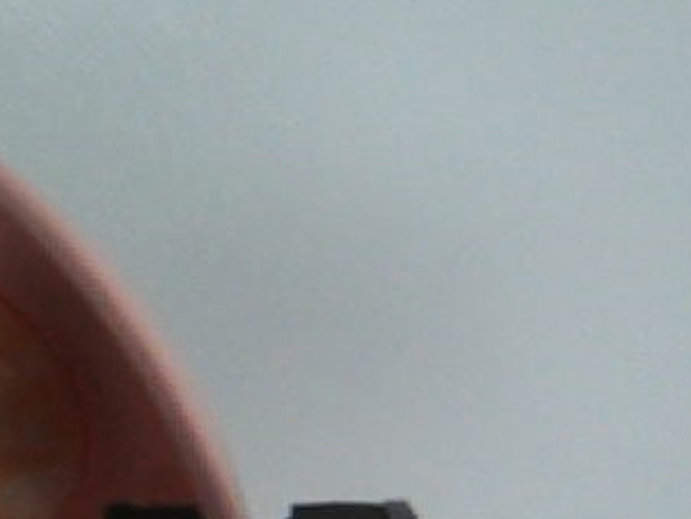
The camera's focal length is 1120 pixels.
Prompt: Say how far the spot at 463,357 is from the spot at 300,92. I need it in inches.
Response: ~3 inches

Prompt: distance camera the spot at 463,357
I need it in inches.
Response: Somewhere near 11 inches.

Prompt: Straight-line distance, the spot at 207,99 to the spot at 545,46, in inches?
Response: Roughly 4 inches.

